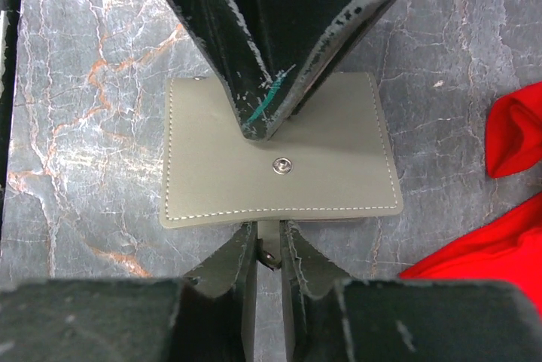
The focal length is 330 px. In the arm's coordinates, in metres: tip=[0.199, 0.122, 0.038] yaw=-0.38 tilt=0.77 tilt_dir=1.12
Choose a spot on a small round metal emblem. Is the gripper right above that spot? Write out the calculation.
Small round metal emblem: pixel (281, 165)
Going straight down, the gripper lands at: (265, 204)
Error right in the picture ≈ 0.006 m
Error up in the picture ≈ 0.025 m
Picture right, in the arm's axes = (cos(yaw), sin(yaw)) = (cos(-0.38), sin(-0.38)) = (0.929, -0.371)
Picture up, in the arm's axes = (-sin(yaw), cos(yaw)) = (0.371, 0.929)
Move = error right · picture right + error up · picture up = 0.006 · (0.929, -0.371) + 0.025 · (0.371, 0.929) = (0.015, 0.021) m
New position = tip + move = (0.199, 0.122) + (0.015, 0.021) = (0.214, 0.143) m
Length of the move = √(0.015² + 0.021²) = 0.026 m
Lined up (within 0.02 m)? 0.026 ≥ 0.02, so no
